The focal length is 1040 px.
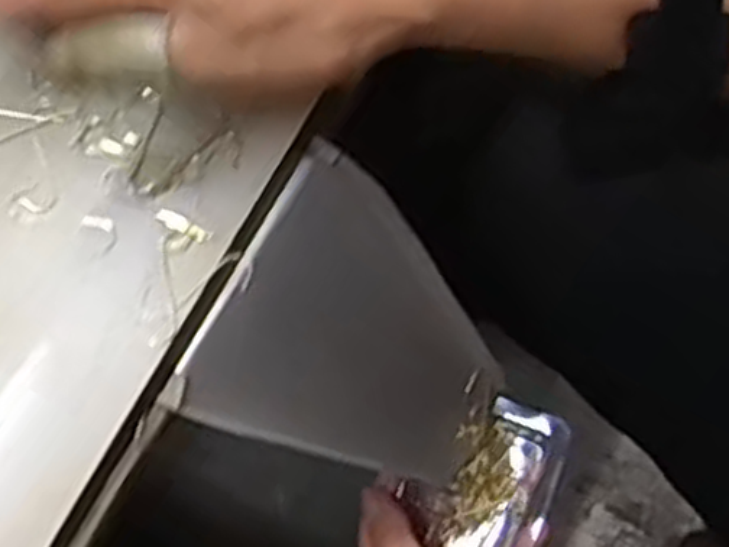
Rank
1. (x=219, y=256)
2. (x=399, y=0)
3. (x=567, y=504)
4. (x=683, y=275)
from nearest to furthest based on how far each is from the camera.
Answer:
(x=399, y=0), (x=219, y=256), (x=683, y=275), (x=567, y=504)

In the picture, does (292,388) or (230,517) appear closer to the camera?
(292,388)

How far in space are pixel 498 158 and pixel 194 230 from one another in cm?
28.8

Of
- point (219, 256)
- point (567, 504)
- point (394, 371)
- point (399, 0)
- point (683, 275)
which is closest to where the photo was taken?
point (399, 0)

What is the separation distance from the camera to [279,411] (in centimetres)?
41.9

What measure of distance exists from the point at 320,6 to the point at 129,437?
0.168 m

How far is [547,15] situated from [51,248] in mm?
199

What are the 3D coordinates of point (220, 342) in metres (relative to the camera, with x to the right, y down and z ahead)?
(-0.054, 0.026, 0.396)

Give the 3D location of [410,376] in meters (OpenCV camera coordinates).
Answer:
(0.020, 0.046, 0.464)

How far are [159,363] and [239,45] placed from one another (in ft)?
0.395

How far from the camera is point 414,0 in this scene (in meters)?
0.334

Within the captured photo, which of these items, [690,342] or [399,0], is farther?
[690,342]

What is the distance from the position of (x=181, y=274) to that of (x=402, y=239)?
0.331 ft

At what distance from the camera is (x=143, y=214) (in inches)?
15.36

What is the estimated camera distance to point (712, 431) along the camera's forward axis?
64.0 centimetres

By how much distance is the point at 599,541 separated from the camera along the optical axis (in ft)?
3.527

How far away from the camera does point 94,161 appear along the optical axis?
39.4 centimetres

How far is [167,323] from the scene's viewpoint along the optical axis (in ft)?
1.252

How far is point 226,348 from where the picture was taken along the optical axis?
0.398 meters

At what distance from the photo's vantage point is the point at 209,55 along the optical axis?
0.335m

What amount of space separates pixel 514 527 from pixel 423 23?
0.267 meters

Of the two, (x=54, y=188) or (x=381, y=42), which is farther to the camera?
(x=54, y=188)

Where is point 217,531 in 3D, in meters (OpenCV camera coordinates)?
(-0.092, 0.161, 0.653)
